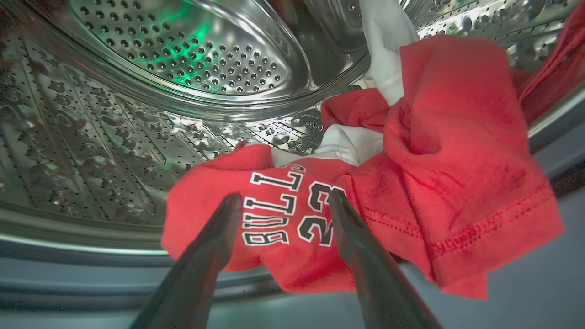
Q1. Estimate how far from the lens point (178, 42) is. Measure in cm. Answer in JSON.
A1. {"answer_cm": 28}

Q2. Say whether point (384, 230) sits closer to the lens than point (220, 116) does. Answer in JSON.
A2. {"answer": true}

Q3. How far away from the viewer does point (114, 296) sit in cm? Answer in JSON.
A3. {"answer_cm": 9}

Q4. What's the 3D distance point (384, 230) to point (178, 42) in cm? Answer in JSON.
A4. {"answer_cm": 33}

